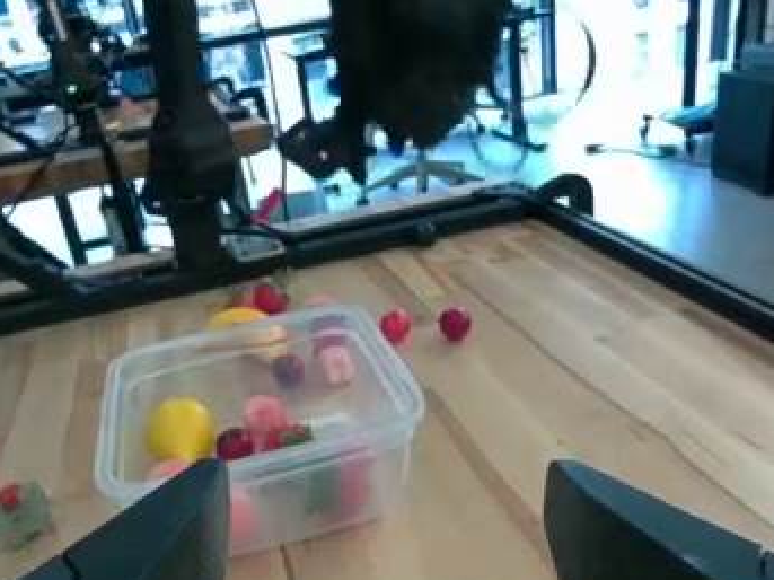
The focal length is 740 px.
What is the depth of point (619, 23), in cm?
383.5
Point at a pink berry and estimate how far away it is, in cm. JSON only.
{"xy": [454, 319], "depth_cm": 57.5}
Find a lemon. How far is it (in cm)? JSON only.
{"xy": [183, 425], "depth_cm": 44.1}
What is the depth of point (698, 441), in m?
0.418
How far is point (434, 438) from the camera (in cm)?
46.0
